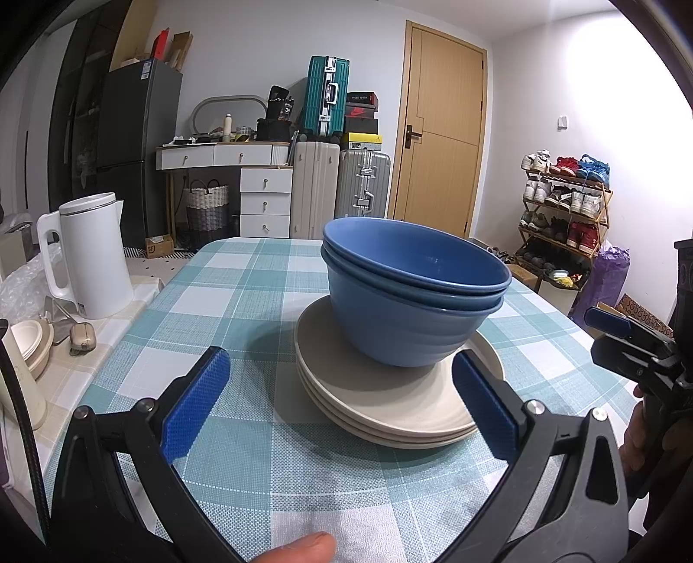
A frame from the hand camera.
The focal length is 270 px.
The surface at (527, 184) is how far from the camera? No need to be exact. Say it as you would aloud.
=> One hundred seventy-seven centimetres.
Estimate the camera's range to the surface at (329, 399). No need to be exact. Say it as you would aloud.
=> Eighteen centimetres.
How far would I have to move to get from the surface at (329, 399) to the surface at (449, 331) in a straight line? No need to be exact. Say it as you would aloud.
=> Eleven centimetres.
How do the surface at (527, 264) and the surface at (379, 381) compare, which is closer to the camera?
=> The surface at (379, 381).
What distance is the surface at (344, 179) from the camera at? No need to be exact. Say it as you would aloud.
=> Two hundred nine centimetres.
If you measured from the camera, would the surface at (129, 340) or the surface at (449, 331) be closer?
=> The surface at (449, 331).
